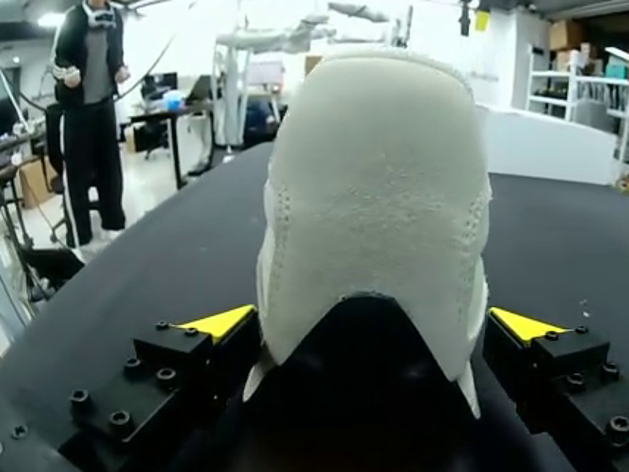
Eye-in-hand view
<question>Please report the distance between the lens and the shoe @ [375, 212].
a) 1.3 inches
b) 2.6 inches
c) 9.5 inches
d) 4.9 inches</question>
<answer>b) 2.6 inches</answer>
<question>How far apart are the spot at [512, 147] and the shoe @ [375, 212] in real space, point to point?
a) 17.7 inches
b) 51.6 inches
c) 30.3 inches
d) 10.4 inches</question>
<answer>a) 17.7 inches</answer>
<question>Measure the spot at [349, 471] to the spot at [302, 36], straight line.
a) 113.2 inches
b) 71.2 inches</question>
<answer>b) 71.2 inches</answer>
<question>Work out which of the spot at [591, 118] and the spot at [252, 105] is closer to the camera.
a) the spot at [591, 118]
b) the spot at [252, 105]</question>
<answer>a) the spot at [591, 118]</answer>
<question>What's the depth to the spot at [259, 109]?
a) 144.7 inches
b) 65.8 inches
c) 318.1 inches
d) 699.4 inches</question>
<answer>a) 144.7 inches</answer>
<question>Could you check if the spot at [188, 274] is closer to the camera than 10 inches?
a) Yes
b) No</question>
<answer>a) Yes</answer>
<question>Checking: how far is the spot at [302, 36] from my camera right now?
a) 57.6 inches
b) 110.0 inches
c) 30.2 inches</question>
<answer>a) 57.6 inches</answer>
